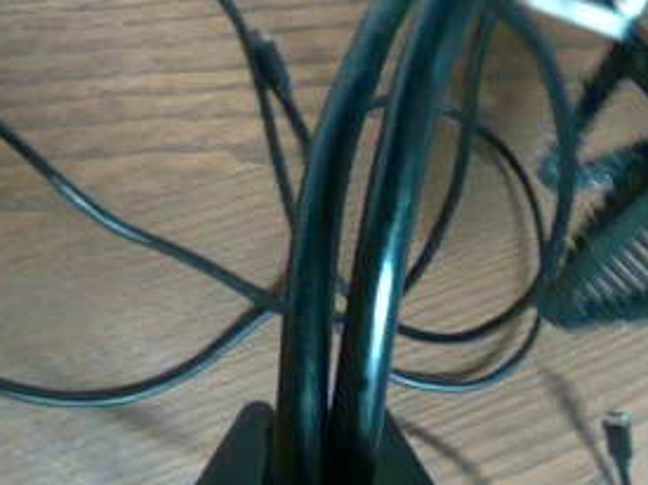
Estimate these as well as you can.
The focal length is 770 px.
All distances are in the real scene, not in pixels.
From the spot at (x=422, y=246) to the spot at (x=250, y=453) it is 286 millimetres.
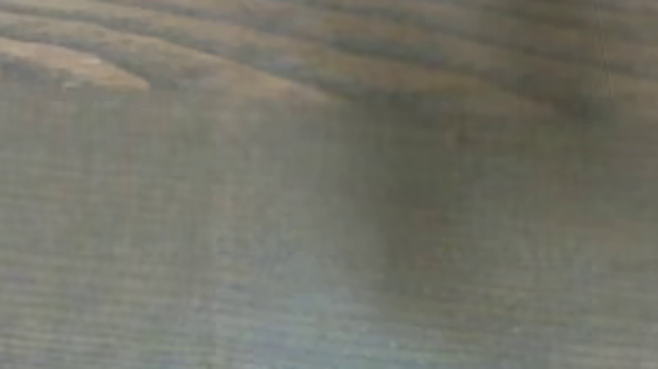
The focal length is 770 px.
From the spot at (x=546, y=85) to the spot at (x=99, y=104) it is 176 millimetres.
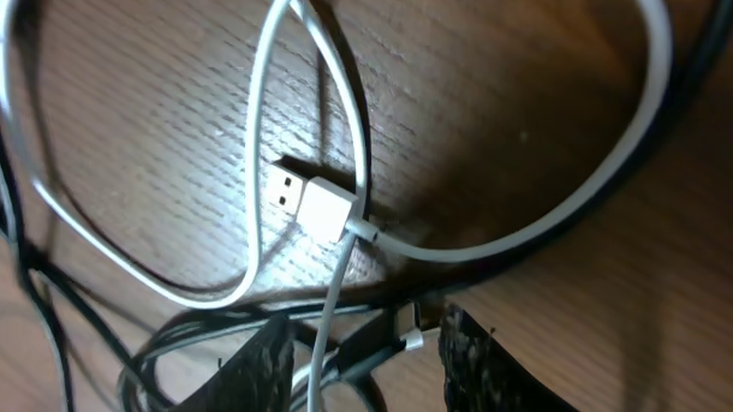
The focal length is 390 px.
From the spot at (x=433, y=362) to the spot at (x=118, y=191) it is 117 millimetres.
